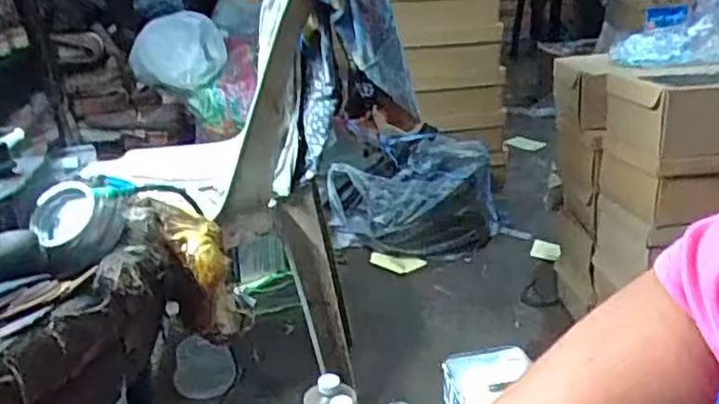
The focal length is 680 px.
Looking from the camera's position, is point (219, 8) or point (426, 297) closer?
point (426, 297)

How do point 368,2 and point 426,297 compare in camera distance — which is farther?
point 426,297

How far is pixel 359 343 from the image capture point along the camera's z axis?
4.266 ft

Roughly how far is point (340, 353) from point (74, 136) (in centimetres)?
95.6

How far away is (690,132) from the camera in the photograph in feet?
3.177

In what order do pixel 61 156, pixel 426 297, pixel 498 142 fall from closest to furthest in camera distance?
pixel 426 297, pixel 61 156, pixel 498 142

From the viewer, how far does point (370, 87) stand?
903 millimetres

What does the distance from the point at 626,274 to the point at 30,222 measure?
36.98 inches

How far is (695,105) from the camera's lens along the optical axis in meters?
0.955

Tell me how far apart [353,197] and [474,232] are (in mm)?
302

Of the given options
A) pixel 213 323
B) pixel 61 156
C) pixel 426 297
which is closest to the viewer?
pixel 213 323

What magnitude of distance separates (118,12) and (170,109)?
0.290 metres

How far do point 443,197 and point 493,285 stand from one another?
0.227 metres

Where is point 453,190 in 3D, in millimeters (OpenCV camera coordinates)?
(215, -27, 1571)

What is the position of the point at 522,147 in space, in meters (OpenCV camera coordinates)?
(0.535, -0.178, 2.240)

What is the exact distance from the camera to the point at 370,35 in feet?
2.754

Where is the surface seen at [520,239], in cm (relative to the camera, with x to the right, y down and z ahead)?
(40.1, 9.4, 170.6)

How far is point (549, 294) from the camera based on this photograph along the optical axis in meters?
1.449

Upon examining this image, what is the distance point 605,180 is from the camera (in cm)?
116.2

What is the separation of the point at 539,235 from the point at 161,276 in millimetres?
1436

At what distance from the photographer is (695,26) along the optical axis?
1.310 metres

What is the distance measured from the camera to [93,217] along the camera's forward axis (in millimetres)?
433

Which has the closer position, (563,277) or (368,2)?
(368,2)
